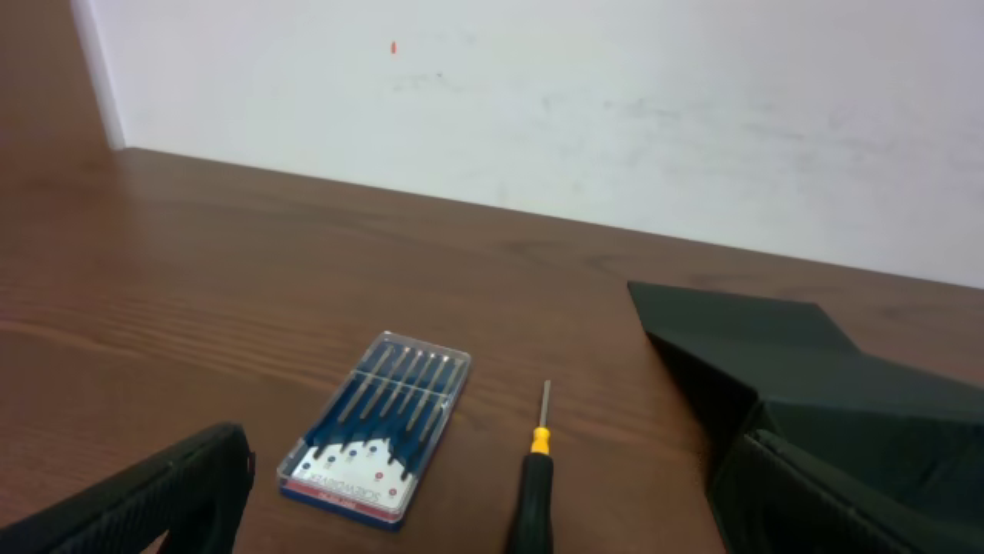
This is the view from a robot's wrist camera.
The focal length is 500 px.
Q1. depth of the black-handled screwdriver at (535, 485)
A1. 0.272 m.

Q2. Q: in the gripper's own frame, how should the end effector translate to align with the black-handled screwdriver at (535, 485)?
A2. Move 0.022 m right and 0.150 m down to align with the black-handled screwdriver at (535, 485).

